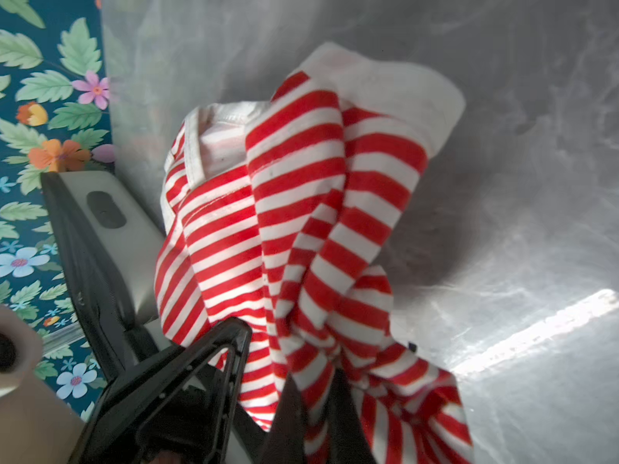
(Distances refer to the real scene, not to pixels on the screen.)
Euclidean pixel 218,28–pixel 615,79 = 25.1 centimeters
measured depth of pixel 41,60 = 37.3 centimeters
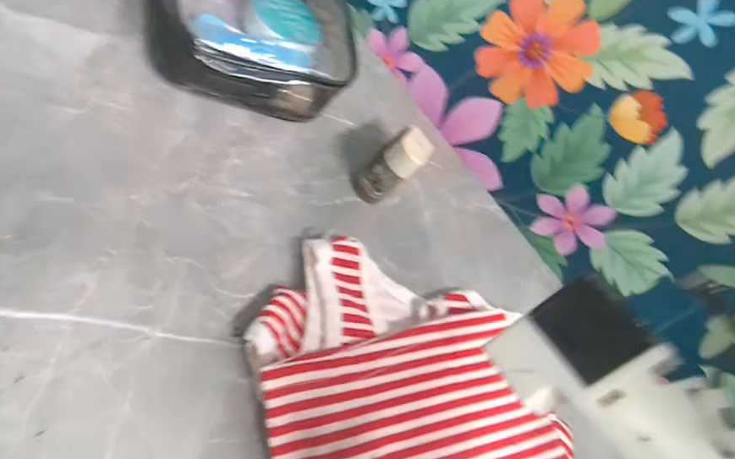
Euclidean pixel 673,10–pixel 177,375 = 41.6 centimeters
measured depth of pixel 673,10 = 49.1 centimeters
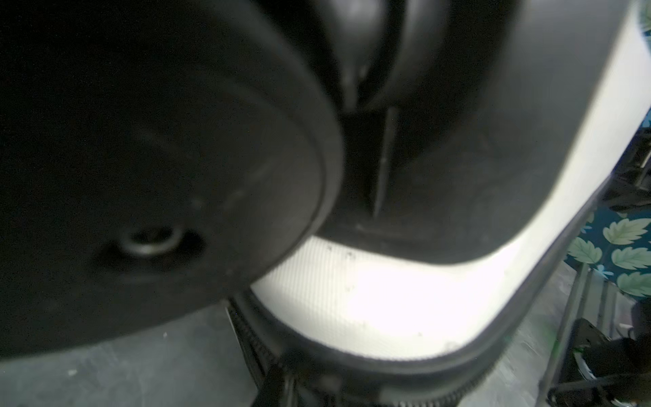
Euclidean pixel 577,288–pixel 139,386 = 75.7 centimeters
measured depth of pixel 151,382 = 20.7 centimeters
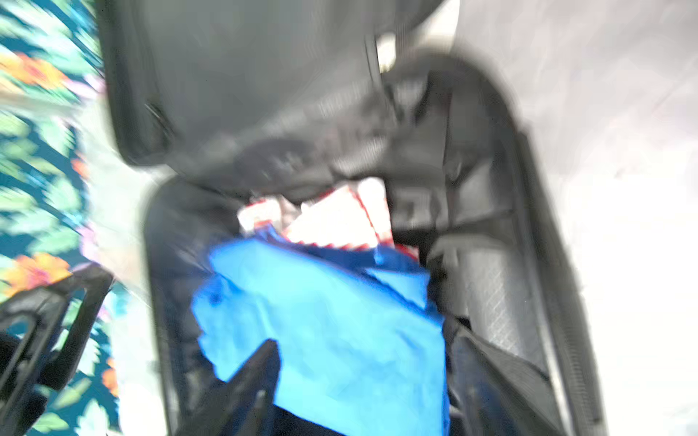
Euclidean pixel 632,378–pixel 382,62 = 29.0 centimeters
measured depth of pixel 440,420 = 17.4 centimeters
